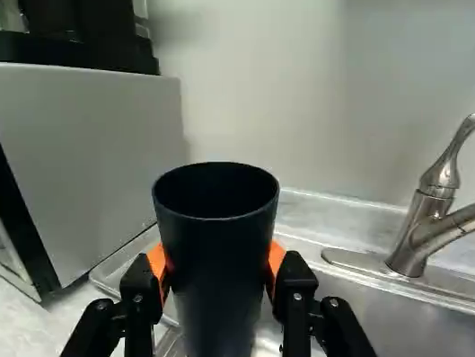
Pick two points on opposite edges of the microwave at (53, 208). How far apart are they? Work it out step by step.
True span ≈ 29.6 cm
Opposite edges: (53, 66), (53, 291)
Span in the image = 291 − 66 = 225 px
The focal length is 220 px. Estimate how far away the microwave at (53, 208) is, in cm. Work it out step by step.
Depth = focal length × true span ÷ span in the image = 220 × 29.6 ÷ 225 = 28.9 cm
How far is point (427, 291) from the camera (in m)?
0.344
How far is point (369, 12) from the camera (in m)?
0.342
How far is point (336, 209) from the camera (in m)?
0.469
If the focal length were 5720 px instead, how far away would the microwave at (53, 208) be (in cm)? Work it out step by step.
Depth = focal length × true span ÷ span in the image = 5720 × 29.6 ÷ 225 = 752.5 cm
